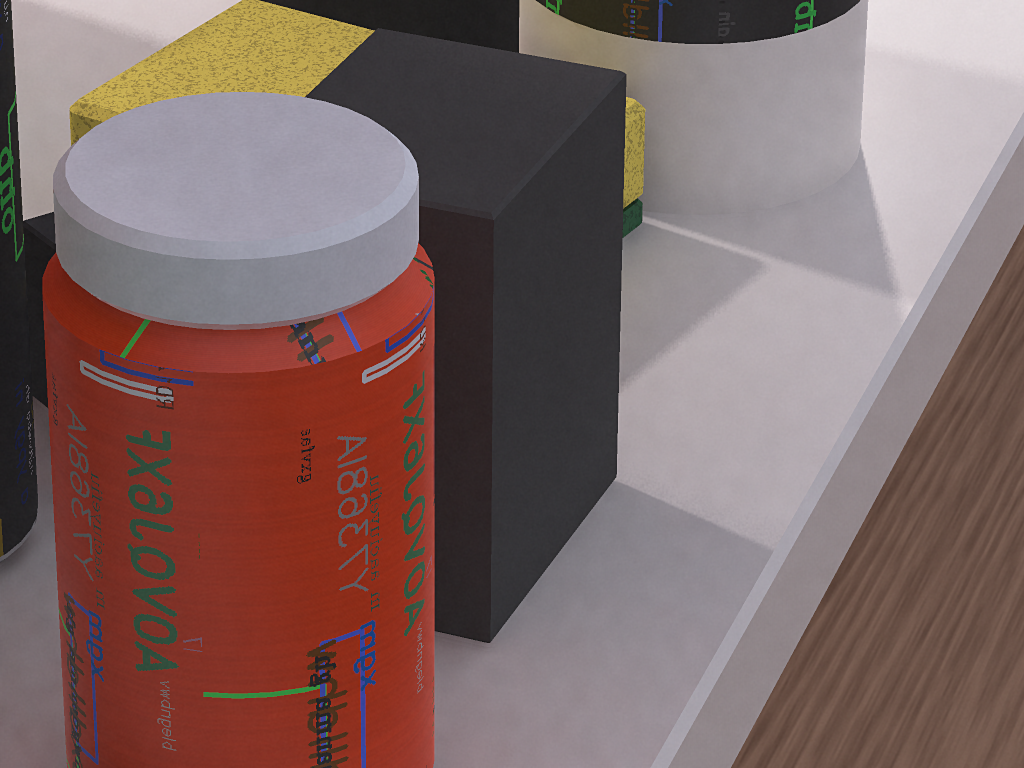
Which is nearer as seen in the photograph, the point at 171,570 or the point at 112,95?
the point at 171,570

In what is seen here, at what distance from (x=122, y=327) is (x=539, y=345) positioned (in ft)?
0.392

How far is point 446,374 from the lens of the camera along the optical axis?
0.718m

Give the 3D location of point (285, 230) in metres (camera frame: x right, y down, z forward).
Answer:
(-0.034, -0.023, 0.626)

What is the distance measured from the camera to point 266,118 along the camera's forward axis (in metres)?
0.660

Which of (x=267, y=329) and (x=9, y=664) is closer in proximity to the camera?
(x=267, y=329)

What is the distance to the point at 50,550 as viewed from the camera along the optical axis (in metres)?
0.769

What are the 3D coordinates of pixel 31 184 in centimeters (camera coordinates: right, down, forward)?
(-10.4, -4.3, 90.1)

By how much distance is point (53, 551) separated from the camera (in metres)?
0.768

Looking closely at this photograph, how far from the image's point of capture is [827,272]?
2.849 feet

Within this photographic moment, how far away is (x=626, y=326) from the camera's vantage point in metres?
0.847

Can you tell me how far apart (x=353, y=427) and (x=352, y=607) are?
1.28 inches

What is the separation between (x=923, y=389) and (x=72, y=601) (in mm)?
259

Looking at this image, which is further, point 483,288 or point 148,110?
point 483,288

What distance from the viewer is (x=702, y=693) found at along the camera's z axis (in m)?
0.731

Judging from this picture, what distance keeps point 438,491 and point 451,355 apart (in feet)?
0.091

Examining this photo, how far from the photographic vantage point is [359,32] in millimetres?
902
